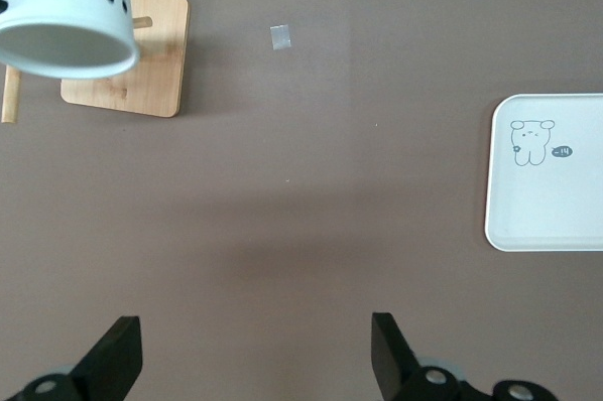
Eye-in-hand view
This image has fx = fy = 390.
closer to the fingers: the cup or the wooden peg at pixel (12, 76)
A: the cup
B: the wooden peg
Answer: A
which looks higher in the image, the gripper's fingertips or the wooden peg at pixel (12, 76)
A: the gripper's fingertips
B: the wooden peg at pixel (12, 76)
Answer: B
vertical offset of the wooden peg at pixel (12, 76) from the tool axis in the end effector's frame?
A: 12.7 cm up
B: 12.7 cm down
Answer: A
